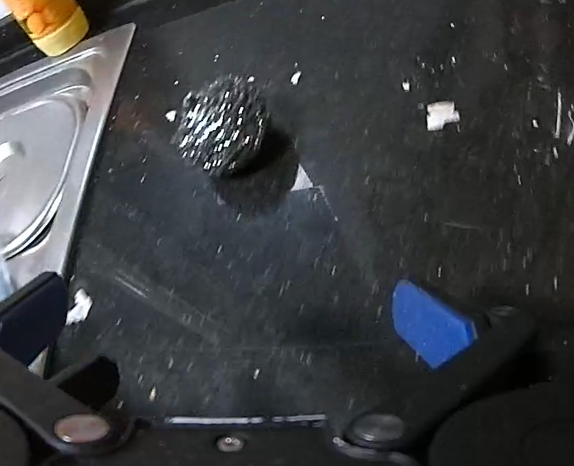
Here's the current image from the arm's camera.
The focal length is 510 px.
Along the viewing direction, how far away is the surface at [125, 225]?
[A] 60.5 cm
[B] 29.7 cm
[B]
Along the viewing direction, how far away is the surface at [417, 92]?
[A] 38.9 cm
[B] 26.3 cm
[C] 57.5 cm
[B]
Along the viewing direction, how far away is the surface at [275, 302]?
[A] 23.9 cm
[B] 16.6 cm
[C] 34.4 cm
[A]
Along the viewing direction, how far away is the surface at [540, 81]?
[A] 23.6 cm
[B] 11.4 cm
[A]
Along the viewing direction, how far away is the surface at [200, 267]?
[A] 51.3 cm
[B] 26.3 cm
[B]
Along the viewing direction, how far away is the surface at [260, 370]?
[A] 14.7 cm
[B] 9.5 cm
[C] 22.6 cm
[C]
